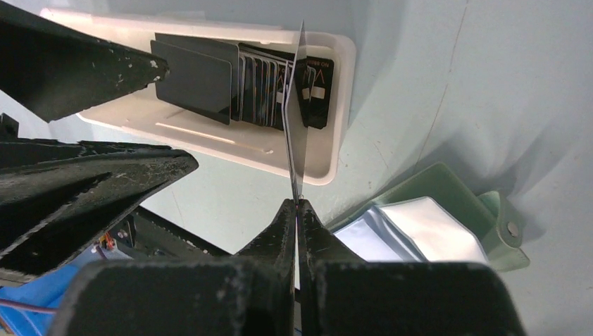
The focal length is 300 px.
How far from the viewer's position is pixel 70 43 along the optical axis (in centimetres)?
14.5

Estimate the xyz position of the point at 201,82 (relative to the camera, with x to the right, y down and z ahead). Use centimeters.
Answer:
(-8.0, -7.2, 25.5)

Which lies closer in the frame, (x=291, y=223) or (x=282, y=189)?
(x=291, y=223)

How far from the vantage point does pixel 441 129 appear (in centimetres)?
22.1

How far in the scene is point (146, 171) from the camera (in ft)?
0.420

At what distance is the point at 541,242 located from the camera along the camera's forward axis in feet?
0.748

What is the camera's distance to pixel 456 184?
22.1 centimetres

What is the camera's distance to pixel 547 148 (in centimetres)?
19.8

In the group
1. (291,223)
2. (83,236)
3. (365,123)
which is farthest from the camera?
(365,123)

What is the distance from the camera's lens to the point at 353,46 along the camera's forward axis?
0.702 ft

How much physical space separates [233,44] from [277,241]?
18.2cm

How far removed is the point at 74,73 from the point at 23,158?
7.8 cm

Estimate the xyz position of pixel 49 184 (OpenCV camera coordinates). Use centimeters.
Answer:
(-9.0, 0.6, 10.9)

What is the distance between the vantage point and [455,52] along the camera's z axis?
7.71 inches

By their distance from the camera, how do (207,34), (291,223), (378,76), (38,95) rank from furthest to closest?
(378,76)
(207,34)
(38,95)
(291,223)

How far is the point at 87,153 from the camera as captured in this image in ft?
0.366

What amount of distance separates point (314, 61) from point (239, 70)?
0.193 ft

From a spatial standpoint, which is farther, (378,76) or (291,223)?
(378,76)

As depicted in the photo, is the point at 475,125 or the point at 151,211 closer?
the point at 475,125

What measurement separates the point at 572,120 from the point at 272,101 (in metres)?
0.200

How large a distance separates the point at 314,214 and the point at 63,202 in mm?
98

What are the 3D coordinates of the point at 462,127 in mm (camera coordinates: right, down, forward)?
(118, -29, 214)

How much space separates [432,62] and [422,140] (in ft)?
0.188
